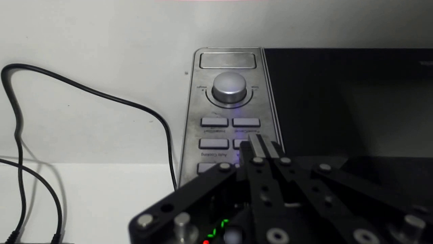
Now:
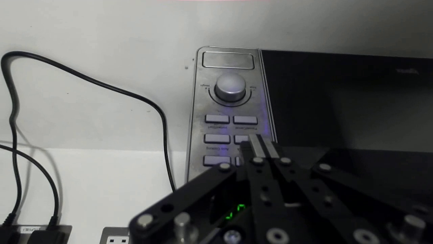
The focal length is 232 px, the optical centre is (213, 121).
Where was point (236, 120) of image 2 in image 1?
[235, 122]
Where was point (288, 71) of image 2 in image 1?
[294, 69]
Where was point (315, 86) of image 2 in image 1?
[326, 84]
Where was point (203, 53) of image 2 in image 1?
[201, 54]
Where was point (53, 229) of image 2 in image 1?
out of view
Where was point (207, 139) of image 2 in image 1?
[202, 144]
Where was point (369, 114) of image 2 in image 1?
[391, 112]
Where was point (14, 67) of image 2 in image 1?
[15, 80]
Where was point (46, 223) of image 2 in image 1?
[49, 241]
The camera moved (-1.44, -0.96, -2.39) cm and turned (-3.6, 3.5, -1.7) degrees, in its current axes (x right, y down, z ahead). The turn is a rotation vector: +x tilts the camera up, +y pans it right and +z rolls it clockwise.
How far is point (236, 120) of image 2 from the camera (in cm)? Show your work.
Match in image 1: (235, 122)
Lens distortion: small
Without the rotation = (235, 122) rotated by (3.6, -3.5, 1.7) degrees = (221, 108)
Shift in x = 221 - 236 = -15 px
Pixels from centre = 221 - 213 = 8 px
Depth = (focal length * move right - pixels from centre * move ahead) / shift = (232 * (-1.44) - 8 * (-2.39)) / (-15) = (-334.08 - (-19.12)) / (-15) = -314.96 / (-15) = 21.0 cm
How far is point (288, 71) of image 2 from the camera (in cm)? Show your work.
Match in image 1: (294, 69)
Lens distortion: small
Without the rotation = (294, 69) rotated by (3.6, -3.5, 1.7) degrees = (281, 57)
Shift in y = 57 - 71 = -14 px
Pixels from centre = 57 - 121 = -64 px
Depth = (focal length * move down - pixels from centre * move ahead) / shift = (232 * (-0.96) - (-64) * (-2.39)) / (-14) = (-222.72 - 152.96) / (-14) = -375.68 / (-14) = 26.8 cm
